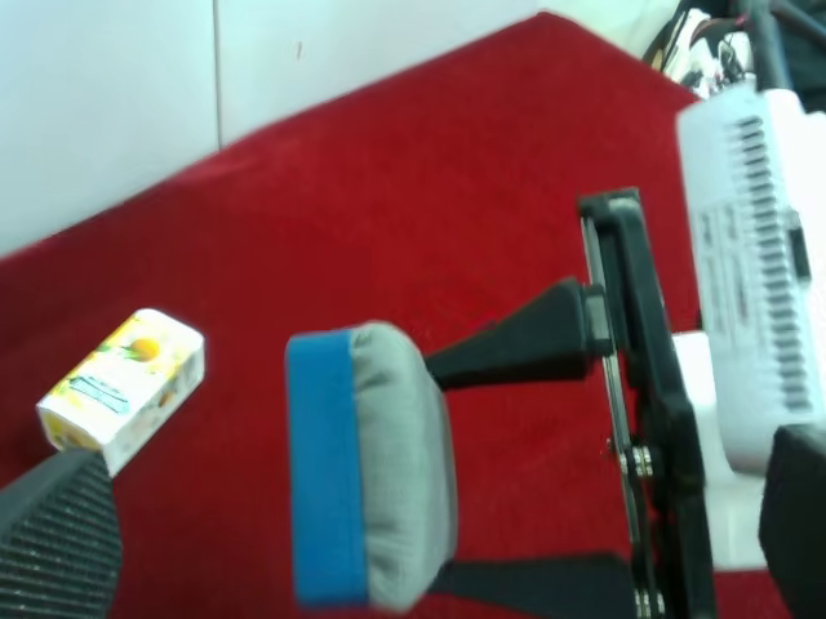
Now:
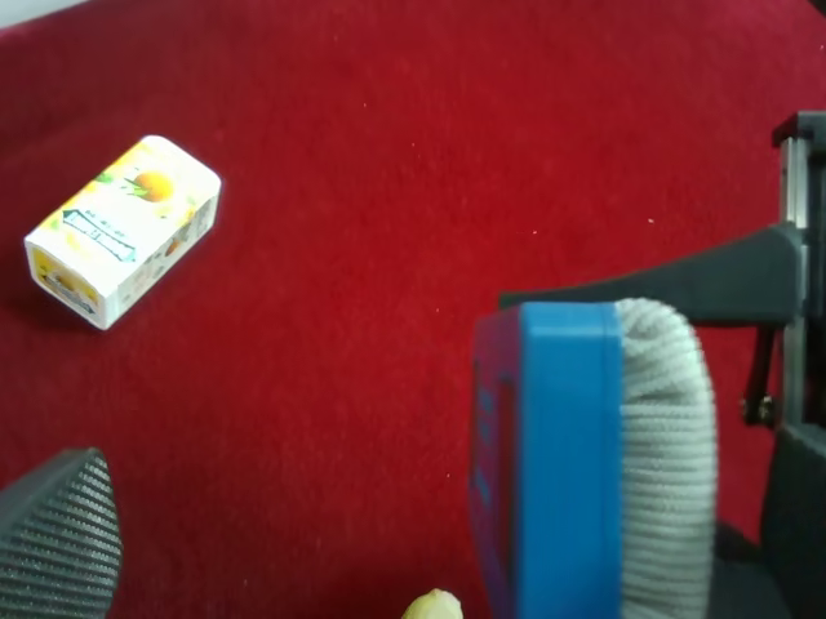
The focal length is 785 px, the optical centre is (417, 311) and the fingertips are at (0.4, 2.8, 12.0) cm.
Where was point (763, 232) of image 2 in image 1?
[553, 288]
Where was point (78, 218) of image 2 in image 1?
[81, 383]
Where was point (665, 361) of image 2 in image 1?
[377, 359]
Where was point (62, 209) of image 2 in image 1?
[68, 378]
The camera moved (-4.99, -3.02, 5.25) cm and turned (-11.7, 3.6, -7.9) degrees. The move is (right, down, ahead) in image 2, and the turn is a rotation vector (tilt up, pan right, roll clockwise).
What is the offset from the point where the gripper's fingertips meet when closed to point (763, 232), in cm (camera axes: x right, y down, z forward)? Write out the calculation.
Same point in image 1: (553, 288)
Lens distortion: small
With the camera's turn undone = (553, 288) rotated by (11.7, -3.6, 7.9) degrees = (518, 142)
Disparity in x = 518 - 763 = -245 px
Pixels from centre = 518 - 417 = 101 px
Depth = (focal length * move right - pixels from centre * move ahead) / disparity = (785 * (-4.99) - 101 * 5.25) / (-245) = (-3917.15 - 530.25) / (-245) = -4447.4 / (-245) = 18.2 cm
Right of the camera = (x - centre x) * depth / focal length = (763 - 417) * 18.2 / 785 = 8.0 cm
Down from the camera = (y - centre y) * depth / focal length = (232 - 311) * 18.2 / 785 = -1.8 cm
Offset = (right, down, depth) - fingertips = (8.0, -1.8, 18.2) - (0.4, 2.8, 12.0) = (7.6, -4.6, 6.2) cm
Would closing now pinch that exact spot? no
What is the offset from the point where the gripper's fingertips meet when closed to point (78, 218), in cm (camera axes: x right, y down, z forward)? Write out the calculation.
Same point in image 1: (81, 383)
Lens distortion: small
With the camera's turn undone = (81, 383) rotated by (11.7, -3.6, 7.9) degrees = (22, 170)
Disparity in x = 22 - 78 = -56 px
Pixels from centre = 22 - 417 = -395 px
Depth = (focal length * move right - pixels from centre * move ahead) / disparity = (785 * (-4.99) - (-395) * 5.25) / (-56) = (-3917.15 - (-2073.75)) / (-56) = -1843.4 / (-56) = 32.9 cm
Right of the camera ≈ -14.1 cm
Down from the camera ≈ -3.9 cm
Offset = (right, down, depth) - fingertips = (-14.1, -3.9, 32.9) - (0.4, 2.8, 12.0) = (-14.5, -6.7, 20.9) cm
Would closing now pinch that exact spot? no
